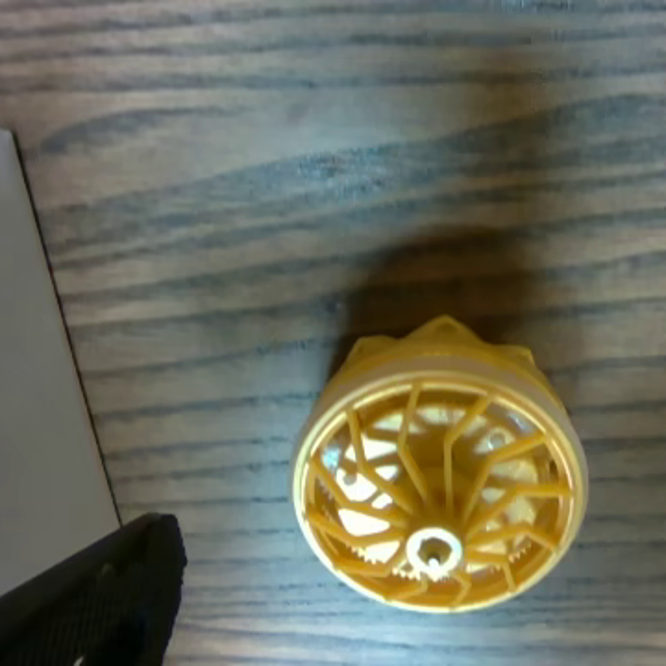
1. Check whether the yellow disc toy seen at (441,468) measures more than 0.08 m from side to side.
no
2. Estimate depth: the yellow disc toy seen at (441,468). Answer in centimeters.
That's 10.0 cm.
